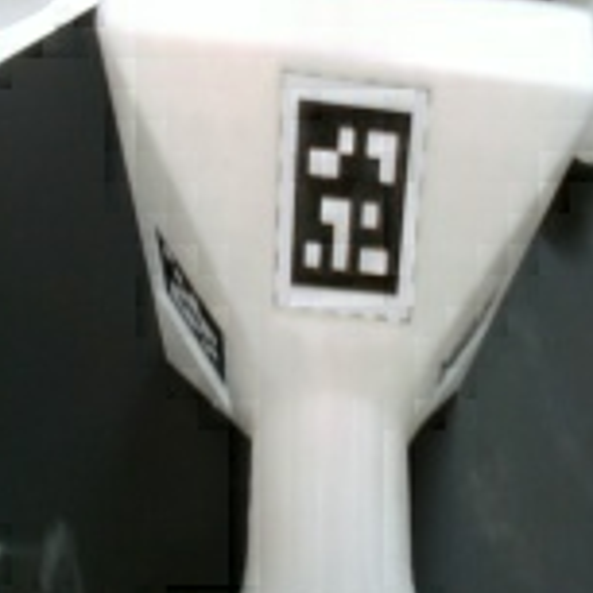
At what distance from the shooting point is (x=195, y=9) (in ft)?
0.324

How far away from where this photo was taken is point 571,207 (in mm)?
206

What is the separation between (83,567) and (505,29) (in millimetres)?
118

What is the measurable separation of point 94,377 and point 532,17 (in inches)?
4.89

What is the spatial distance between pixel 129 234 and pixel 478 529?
0.113 meters

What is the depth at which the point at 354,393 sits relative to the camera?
0.372 ft

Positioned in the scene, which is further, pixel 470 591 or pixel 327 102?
pixel 470 591

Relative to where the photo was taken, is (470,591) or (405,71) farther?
(470,591)

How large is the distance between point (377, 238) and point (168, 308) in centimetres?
6.0

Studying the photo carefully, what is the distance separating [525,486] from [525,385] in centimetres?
2.0

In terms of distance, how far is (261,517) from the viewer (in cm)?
11.5

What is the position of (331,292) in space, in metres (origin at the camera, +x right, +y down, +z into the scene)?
(0.006, 0.000, 0.110)

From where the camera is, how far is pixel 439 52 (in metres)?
0.100

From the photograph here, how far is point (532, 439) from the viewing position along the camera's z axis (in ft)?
0.561

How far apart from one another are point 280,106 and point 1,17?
163 mm

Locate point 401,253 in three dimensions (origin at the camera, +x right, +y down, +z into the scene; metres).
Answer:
(0.019, -0.004, 0.108)

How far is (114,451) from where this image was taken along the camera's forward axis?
0.536 ft

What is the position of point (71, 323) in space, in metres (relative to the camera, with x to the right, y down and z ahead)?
(-0.064, 0.004, 0.178)

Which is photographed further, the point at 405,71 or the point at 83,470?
the point at 83,470

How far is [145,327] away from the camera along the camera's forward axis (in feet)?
0.586

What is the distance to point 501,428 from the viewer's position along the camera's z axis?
0.172 meters
